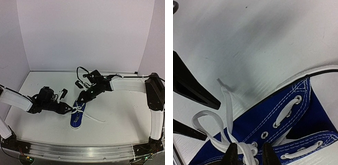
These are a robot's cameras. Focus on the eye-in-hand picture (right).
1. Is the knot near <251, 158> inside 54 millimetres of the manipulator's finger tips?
yes
